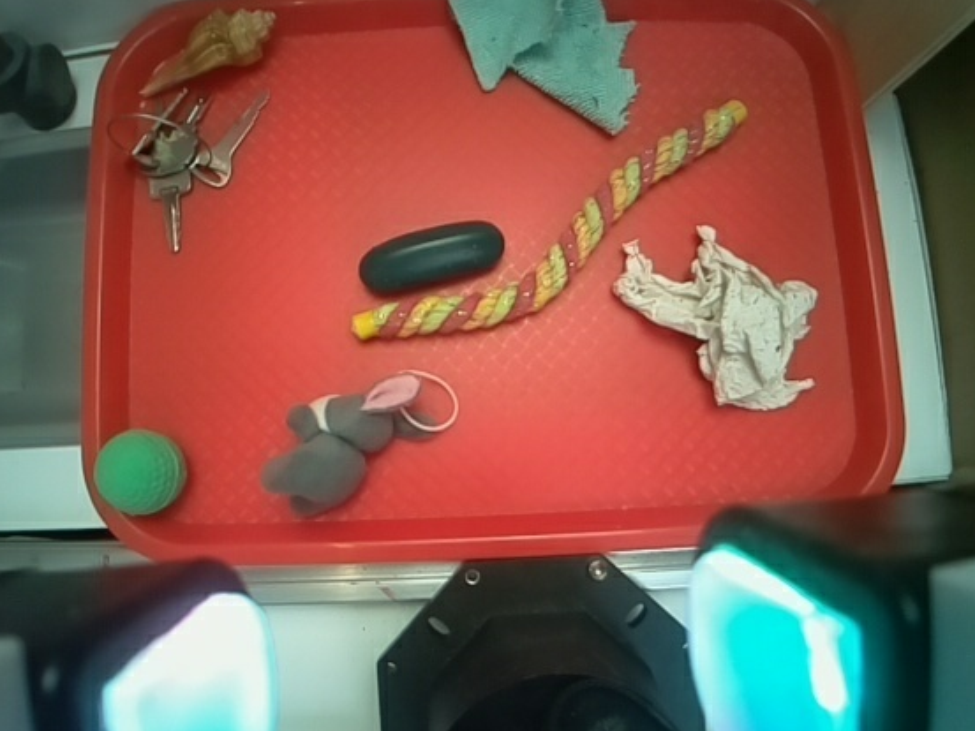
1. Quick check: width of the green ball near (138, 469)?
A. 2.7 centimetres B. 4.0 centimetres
B
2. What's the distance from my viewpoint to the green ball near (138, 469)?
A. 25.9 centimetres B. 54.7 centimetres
A
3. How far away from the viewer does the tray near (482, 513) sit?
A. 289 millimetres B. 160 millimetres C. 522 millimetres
A
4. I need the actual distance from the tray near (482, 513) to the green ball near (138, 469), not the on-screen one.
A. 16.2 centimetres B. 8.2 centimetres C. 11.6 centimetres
A
